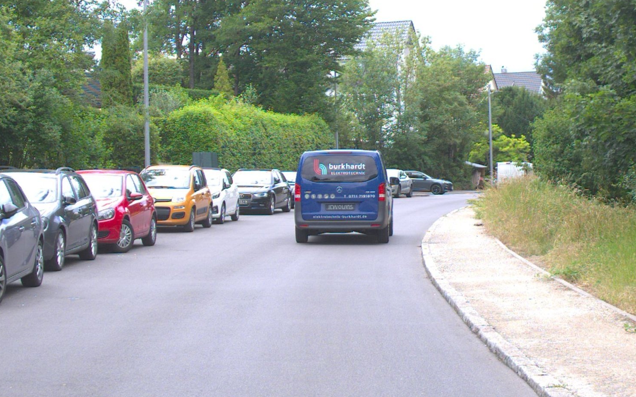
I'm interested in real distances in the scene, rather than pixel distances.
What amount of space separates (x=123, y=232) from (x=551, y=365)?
49.9ft

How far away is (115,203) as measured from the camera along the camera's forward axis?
25877 millimetres

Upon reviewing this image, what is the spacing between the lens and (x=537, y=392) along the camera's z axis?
10.1 m

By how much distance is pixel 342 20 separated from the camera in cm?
7487

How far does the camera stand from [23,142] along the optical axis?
34639 millimetres

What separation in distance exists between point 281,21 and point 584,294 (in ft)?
183

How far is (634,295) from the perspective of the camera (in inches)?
584

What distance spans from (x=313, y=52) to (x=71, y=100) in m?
39.1

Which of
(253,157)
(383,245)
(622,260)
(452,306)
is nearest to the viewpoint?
(452,306)

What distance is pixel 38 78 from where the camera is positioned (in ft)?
102

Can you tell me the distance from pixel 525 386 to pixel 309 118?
57754 millimetres

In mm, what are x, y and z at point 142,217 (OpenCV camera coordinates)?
(-3148, 344, 26487)

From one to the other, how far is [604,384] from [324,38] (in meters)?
64.6

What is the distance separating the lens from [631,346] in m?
12.1

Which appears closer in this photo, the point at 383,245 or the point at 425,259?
the point at 425,259

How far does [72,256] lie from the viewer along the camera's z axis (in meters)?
21.2

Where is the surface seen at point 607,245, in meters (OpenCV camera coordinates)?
(3.91, 0.63, 19.82)

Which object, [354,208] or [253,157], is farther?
[253,157]

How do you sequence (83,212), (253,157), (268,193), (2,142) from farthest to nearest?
(253,157)
(268,193)
(2,142)
(83,212)

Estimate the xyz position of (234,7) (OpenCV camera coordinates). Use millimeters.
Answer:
(-4292, -9768, 75906)

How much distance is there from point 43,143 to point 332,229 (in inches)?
383

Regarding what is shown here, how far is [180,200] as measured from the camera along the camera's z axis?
33.8 meters

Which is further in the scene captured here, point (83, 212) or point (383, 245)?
point (383, 245)
